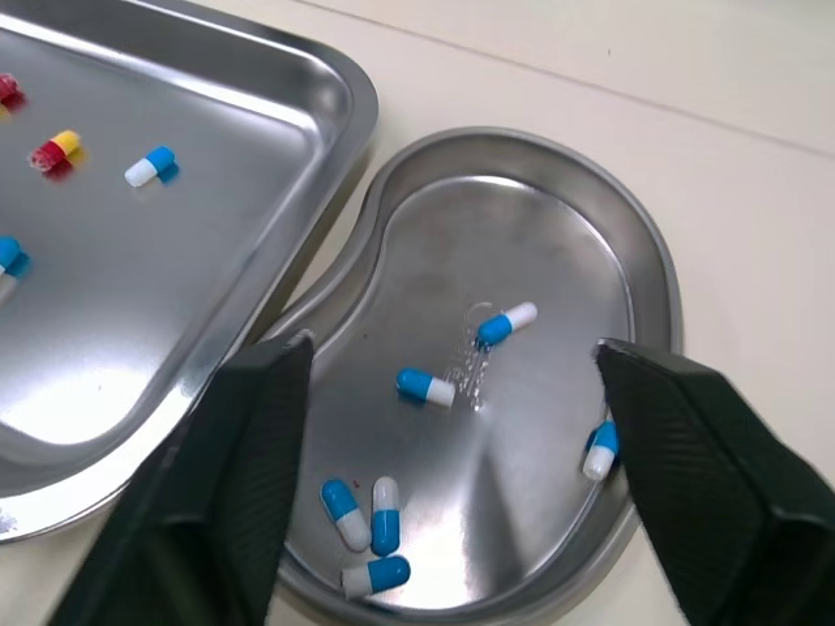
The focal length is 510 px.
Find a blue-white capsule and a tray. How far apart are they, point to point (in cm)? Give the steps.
Blue-white capsule: pixel (384, 574), depth ≈ 12.9 cm
Tray: pixel (151, 279), depth ≈ 17.6 cm
Offset across the image ≈ 11.4 cm
Depth offset = 17.6 - 12.9 = 4.7 cm
Total distance = sqrt(offset across the image^2 + depth offset^2) = sqrt(11.4^2 + 4.7^2) = 12.3 cm
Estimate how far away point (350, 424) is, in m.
0.155
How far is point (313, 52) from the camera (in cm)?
22.2
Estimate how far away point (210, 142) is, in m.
0.214
